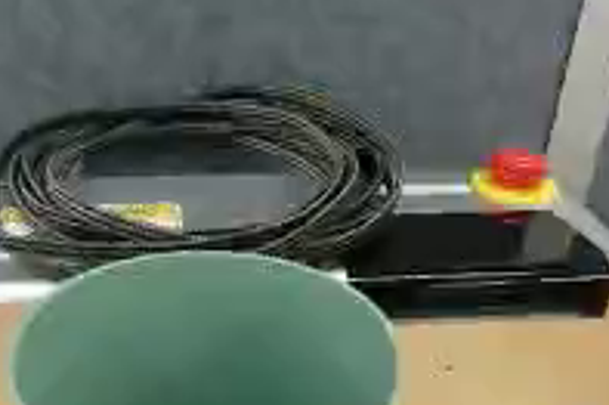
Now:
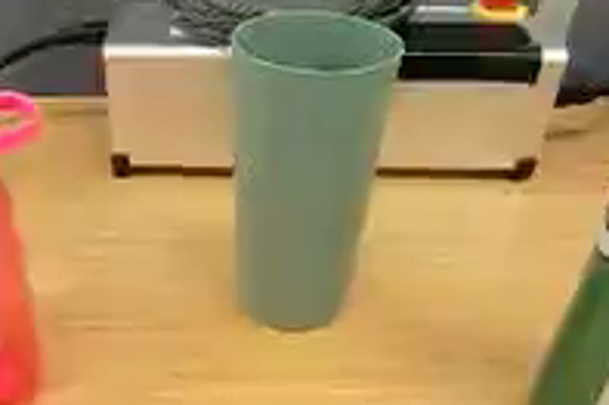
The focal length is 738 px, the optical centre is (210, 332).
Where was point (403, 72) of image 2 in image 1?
[387, 305]
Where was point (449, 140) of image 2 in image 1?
[468, 401]
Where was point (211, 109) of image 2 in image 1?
hidden
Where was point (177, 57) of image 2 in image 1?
out of view
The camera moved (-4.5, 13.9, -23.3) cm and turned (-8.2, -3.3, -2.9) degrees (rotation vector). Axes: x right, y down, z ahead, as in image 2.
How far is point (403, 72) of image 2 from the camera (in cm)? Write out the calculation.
Match in image 1: (387, 305)
Lens distortion: small
Corrected for the turn = (387, 305) rotated by (8.2, 3.3, 2.9) degrees = (440, 207)
Parallax in y = 207 - 72 = 135 px
Pixels from centre = 207 - 332 = -125 px
Depth = (focal length * move down - pixels from centre * move ahead) / parallax = (738 * 13.9 - (-125) * (-23.3)) / 135 = (10258.2 - 2912.5) / 135 = 7345.7 / 135 = 54.4 cm
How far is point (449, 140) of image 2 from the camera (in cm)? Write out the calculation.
Match in image 1: (468, 401)
Lens distortion: small
Corrected for the turn = (468, 401) rotated by (8.2, 3.3, 2.9) degrees = (514, 310)
Parallax in y = 310 - 140 = 170 px
Pixels from centre = 310 - 332 = -22 px
Depth = (focal length * move down - pixels from centre * move ahead) / parallax = (738 * 13.9 - (-22) * (-23.3)) / 170 = (10258.2 - 512.6) / 170 = 9745.6 / 170 = 57.3 cm
